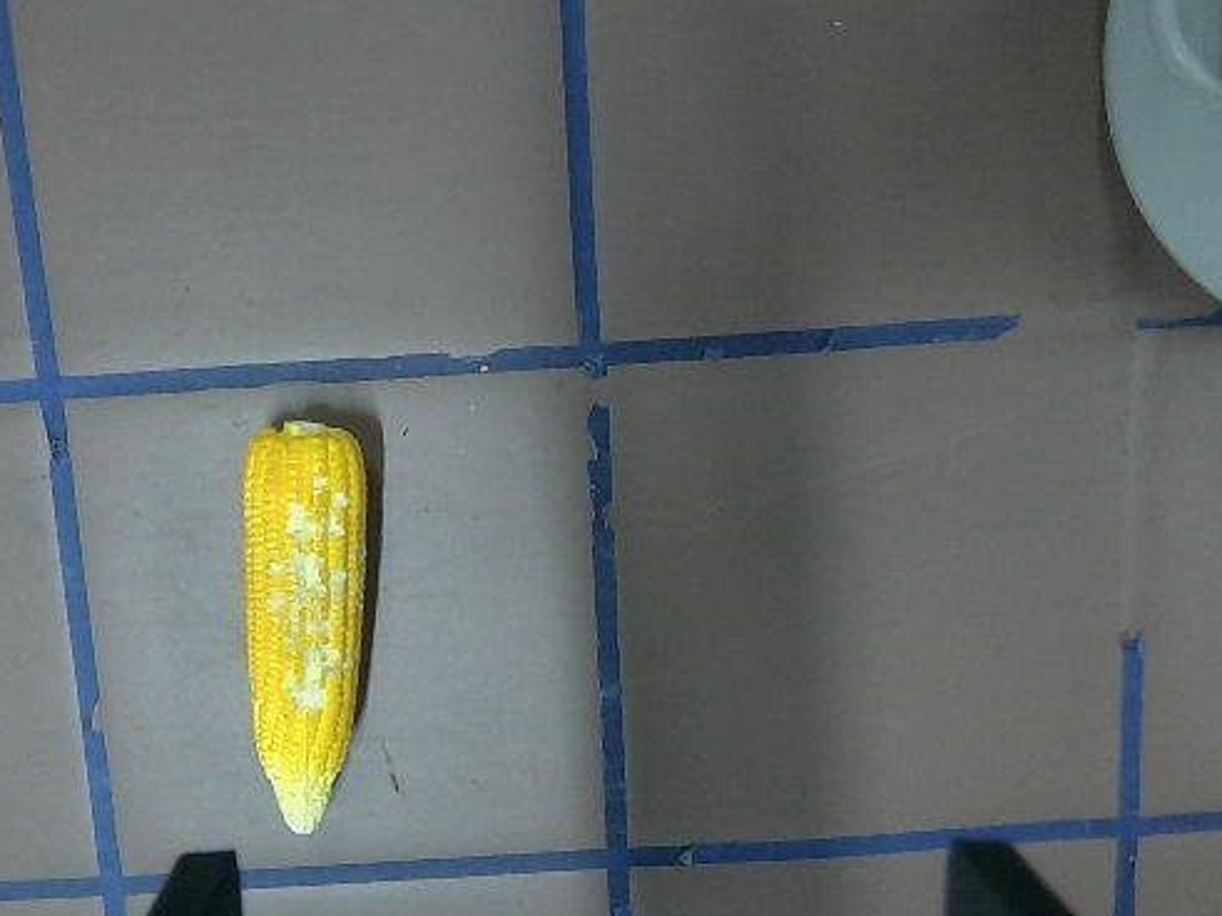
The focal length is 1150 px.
> Looking at the picture, what's the actual width of the corn @ (302, 469)? (Unit: m)
0.047
> Give the depth of the corn @ (302, 469) relative to the camera. (Unit: m)
0.469
> Estimate the actual length of the corn @ (302, 469). (Unit: m)
0.182
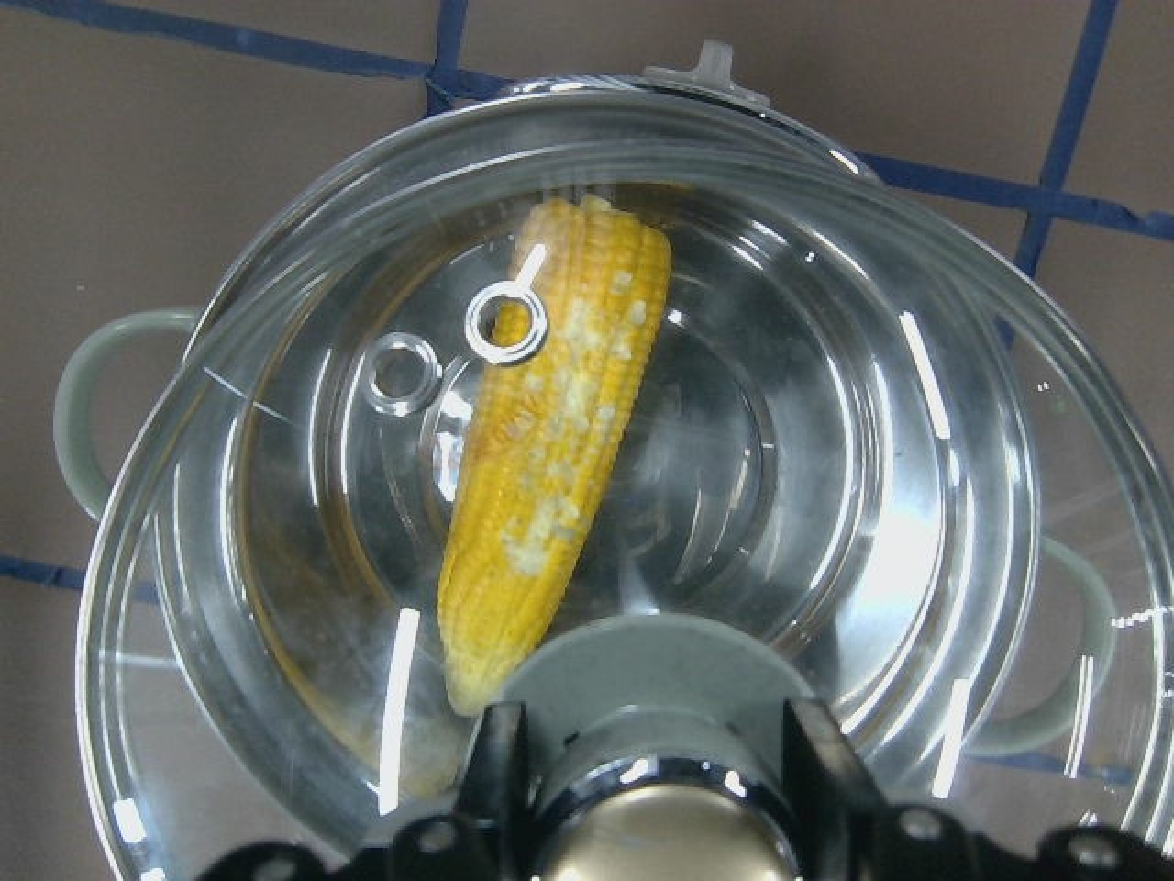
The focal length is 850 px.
> Give the depth of the corn @ (553, 413) relative to the camera. (Unit: m)
0.269
